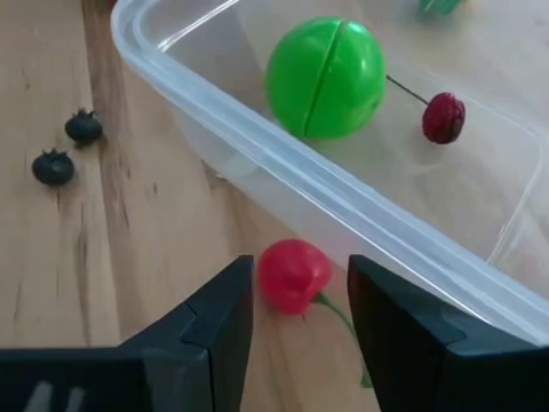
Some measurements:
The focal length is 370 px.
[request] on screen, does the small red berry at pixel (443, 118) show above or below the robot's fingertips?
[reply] above
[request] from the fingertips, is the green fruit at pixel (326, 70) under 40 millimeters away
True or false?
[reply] false
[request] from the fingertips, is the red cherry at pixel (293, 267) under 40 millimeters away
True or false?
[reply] true
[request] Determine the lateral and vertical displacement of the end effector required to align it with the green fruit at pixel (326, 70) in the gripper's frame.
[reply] right by 13 millimeters and up by 55 millimeters
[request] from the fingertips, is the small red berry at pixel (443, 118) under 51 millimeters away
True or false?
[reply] false
